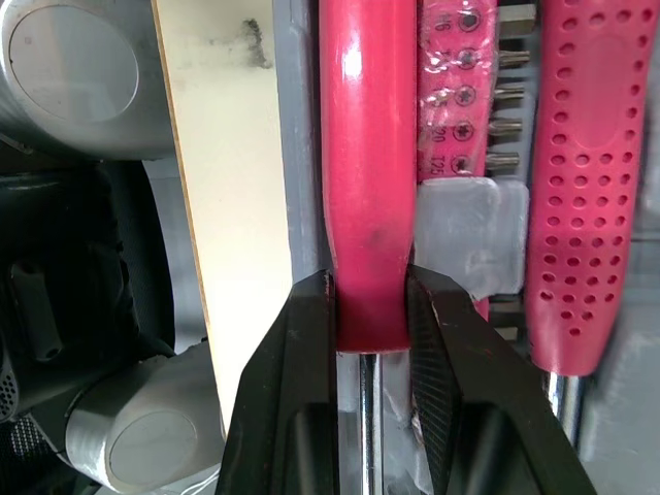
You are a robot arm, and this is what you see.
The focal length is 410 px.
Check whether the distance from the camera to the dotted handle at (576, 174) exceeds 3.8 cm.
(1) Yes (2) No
(1)

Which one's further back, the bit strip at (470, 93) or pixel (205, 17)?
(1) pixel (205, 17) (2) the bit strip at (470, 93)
(1)

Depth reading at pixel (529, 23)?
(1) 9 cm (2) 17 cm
(1)

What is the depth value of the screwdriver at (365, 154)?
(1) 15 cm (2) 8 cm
(2)

